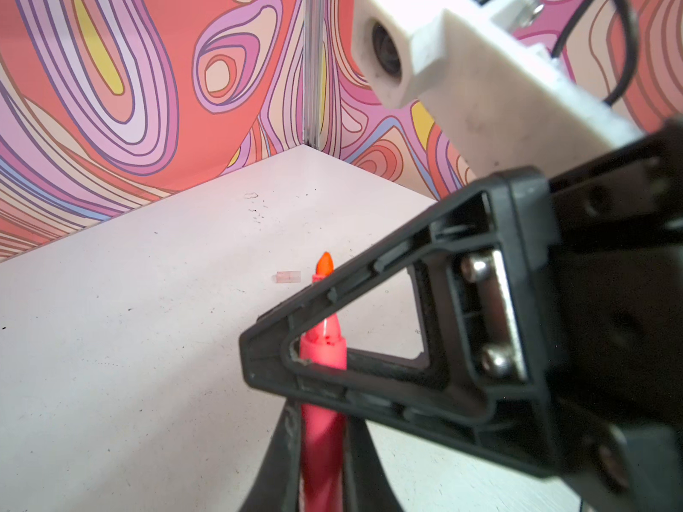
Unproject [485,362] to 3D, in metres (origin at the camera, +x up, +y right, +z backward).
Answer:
(-0.025, 0.035, -0.075)

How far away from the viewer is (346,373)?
8.3 centimetres

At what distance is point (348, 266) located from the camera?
0.262ft

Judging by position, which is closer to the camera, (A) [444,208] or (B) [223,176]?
(A) [444,208]

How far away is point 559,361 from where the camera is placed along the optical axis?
7.3 cm

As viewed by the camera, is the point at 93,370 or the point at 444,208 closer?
the point at 444,208

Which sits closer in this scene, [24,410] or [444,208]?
[444,208]

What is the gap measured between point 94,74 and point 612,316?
632mm

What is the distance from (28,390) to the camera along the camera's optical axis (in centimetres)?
27.1

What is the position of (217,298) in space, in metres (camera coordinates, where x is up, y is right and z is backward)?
(-0.055, -0.173, -0.384)

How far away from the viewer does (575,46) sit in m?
0.45

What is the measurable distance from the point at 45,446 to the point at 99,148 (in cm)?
42.8

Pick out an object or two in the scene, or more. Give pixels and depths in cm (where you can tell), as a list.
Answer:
- small translucent whitish pen cap [288, 276]
- slim hot pink marker pen [322, 353]: 8.4 cm

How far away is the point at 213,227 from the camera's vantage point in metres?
0.49

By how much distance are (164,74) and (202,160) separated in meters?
0.17

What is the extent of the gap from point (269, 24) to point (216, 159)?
299 millimetres

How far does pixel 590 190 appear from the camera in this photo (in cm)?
6.8

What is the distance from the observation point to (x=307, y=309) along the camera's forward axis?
0.08 meters
